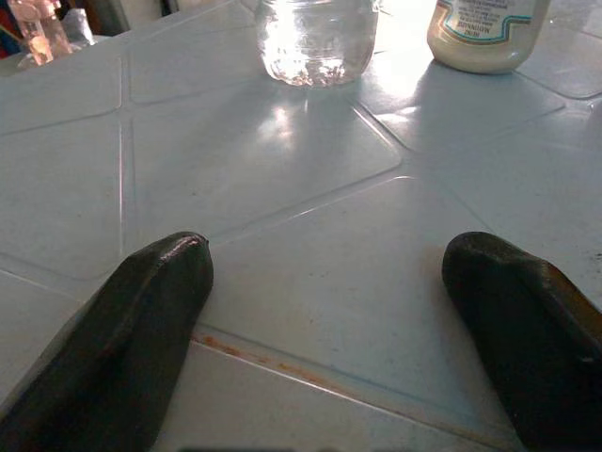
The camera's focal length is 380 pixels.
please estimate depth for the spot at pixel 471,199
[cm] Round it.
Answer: 13
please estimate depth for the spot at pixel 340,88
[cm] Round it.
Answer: 19
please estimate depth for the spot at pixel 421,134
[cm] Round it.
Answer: 16
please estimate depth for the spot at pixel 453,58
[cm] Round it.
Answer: 20
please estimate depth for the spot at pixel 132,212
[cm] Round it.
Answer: 13
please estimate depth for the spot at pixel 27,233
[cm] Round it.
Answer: 12
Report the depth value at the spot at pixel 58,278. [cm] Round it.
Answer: 11
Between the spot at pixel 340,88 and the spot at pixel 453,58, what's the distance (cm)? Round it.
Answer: 7
